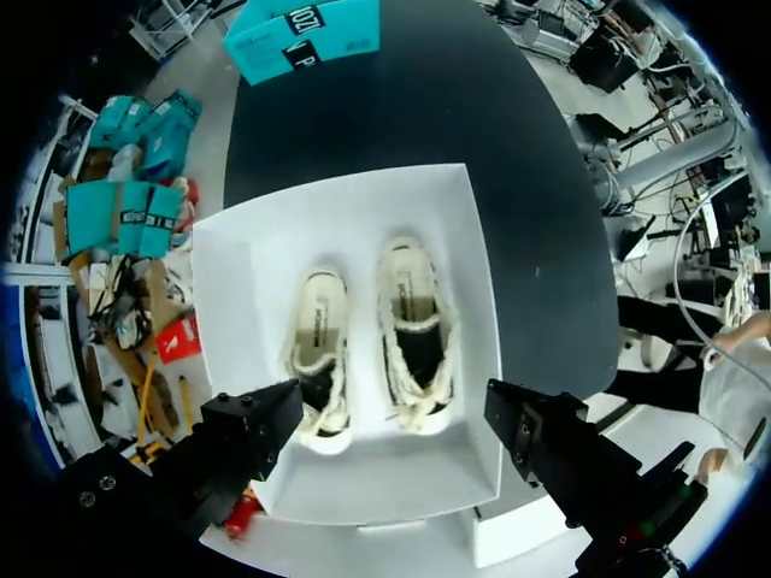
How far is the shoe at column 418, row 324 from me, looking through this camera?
Roughly 27.4 centimeters.
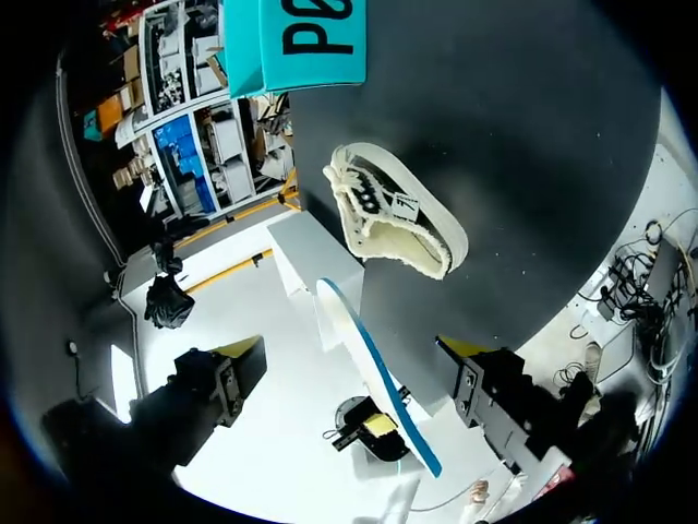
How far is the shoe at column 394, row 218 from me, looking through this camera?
Roughly 25.7 centimeters.
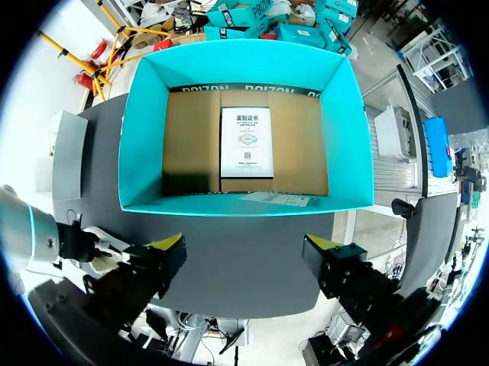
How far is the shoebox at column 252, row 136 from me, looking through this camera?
Roughly 34.5 centimeters.
